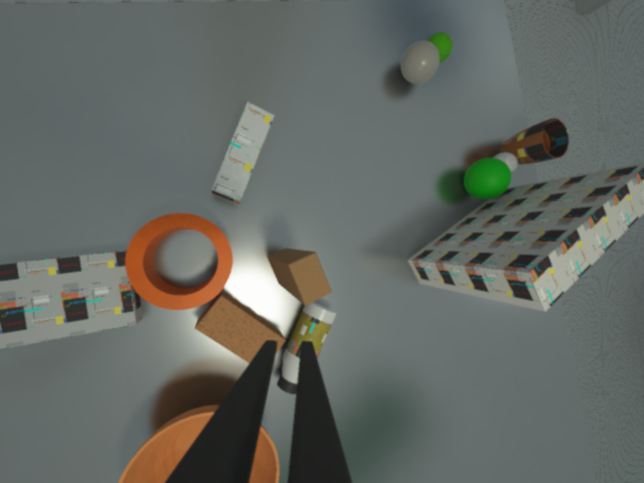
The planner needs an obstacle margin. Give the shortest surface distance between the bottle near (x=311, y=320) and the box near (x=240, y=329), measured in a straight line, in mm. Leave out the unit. 13
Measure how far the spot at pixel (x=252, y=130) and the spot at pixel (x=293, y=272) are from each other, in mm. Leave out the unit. 191
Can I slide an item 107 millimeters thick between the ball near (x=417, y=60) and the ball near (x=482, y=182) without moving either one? Yep.
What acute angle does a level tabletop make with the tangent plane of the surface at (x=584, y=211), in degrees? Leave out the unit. 90
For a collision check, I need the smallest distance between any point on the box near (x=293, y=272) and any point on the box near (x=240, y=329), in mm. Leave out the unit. 50
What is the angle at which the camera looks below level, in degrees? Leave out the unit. 71
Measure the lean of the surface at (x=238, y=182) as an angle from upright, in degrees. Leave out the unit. 90
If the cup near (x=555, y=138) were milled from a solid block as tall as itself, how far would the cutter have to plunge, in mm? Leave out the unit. 76
